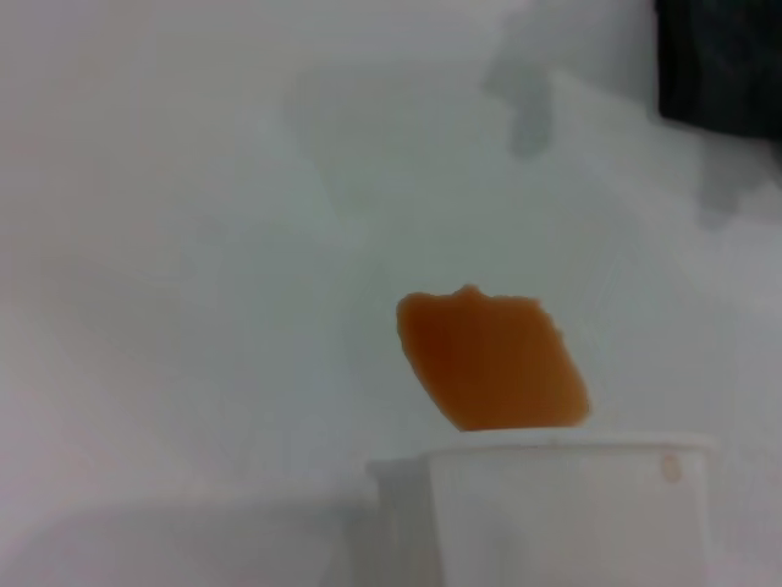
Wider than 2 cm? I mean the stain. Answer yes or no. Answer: Yes.
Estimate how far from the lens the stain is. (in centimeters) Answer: 23.5 cm.
